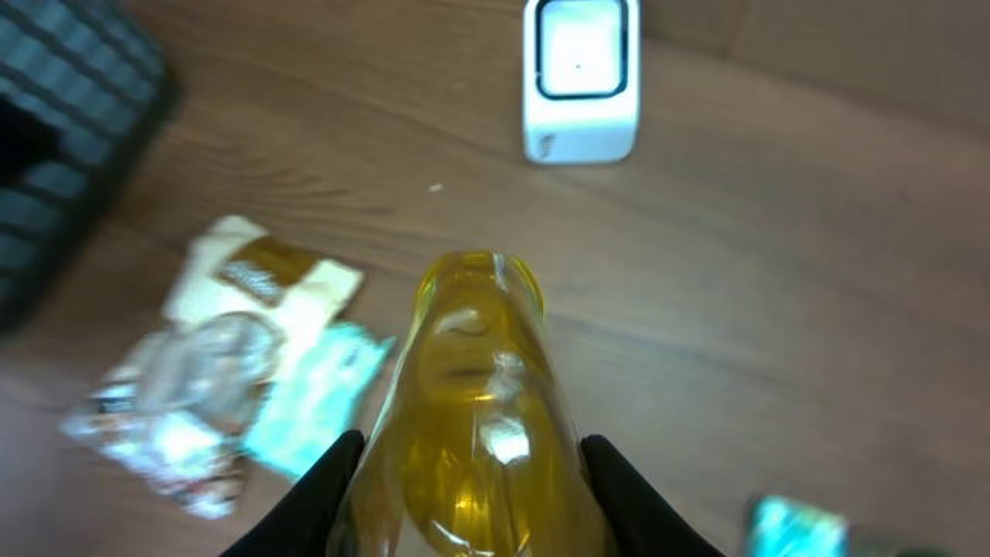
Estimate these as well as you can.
Which fits the blank to make this true, closer to or farther from: 'the bottle at pixel <469, 488> is ___ the camera than the teal packet at pixel <311, 404>'?
Answer:
closer to
Printed on a clear overhead transparency and flipped over, which side of the bottle at pixel <469, 488> would the teal packet at pixel <311, 404> show up on, left or right?
Answer:
right
If a scanner bar swept this photo starting at its right side, which would it pass over sooner, the bottle at pixel <469, 488> or the teal packet at pixel <311, 404>?
Answer:
the bottle
